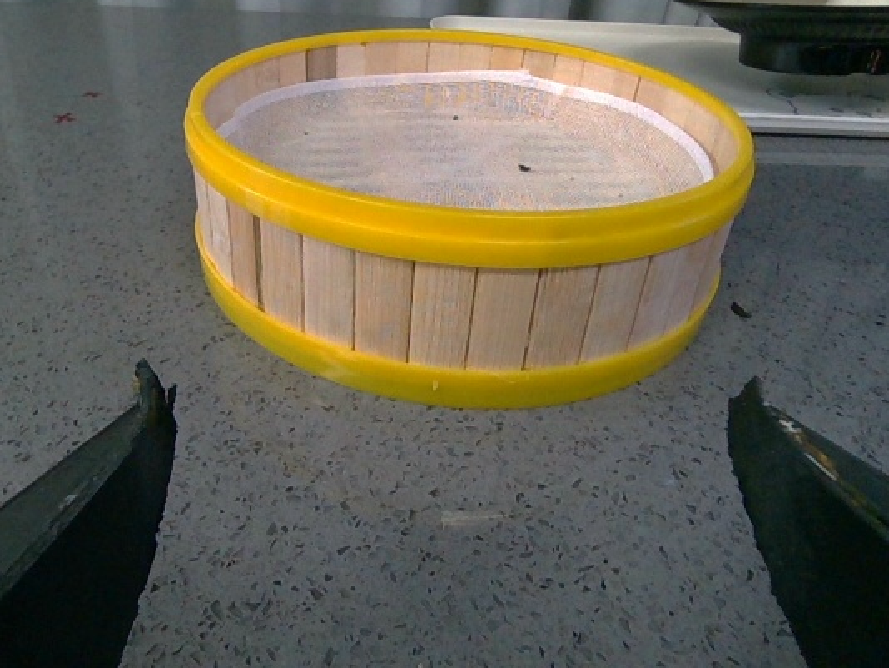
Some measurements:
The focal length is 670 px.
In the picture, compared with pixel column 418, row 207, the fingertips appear lower.
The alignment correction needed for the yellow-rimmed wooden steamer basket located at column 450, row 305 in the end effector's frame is 10 millimetres right and 32 millimetres down.
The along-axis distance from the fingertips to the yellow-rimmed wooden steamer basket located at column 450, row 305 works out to 83 millimetres.
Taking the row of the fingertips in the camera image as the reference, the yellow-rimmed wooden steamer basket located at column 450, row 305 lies above it.
